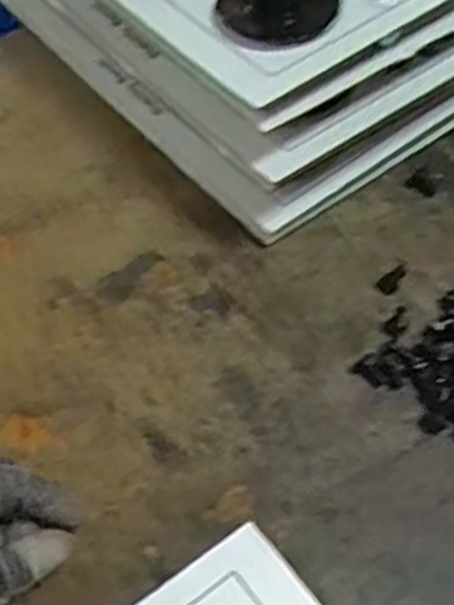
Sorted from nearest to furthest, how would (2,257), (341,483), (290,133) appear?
(341,483) < (290,133) < (2,257)

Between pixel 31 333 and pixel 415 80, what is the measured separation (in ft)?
0.947

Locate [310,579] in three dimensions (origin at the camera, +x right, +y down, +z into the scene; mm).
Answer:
(43, 142, 385)

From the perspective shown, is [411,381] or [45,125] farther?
[45,125]

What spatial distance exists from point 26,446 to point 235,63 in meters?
0.248

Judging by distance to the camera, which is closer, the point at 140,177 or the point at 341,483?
the point at 341,483

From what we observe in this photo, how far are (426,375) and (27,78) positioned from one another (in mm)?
407

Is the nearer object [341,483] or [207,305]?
[341,483]

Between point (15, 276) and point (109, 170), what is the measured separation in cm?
10.9

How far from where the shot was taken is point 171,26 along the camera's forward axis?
48.9 centimetres

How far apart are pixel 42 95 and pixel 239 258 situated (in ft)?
0.779

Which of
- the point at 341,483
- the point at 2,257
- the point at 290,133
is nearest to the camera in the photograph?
the point at 341,483

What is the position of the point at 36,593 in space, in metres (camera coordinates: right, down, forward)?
(-0.098, 0.149, 0.389)

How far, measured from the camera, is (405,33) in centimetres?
47.2

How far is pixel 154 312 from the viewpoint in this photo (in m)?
0.494

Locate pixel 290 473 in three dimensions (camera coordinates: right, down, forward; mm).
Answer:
(35, 95, 424)

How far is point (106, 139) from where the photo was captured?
1.948 feet

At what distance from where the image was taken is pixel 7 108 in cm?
62.0

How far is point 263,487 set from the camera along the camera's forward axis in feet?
1.377

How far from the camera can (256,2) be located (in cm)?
46.3

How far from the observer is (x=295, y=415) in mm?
447

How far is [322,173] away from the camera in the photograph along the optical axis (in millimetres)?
522

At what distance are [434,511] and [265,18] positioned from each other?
0.955ft
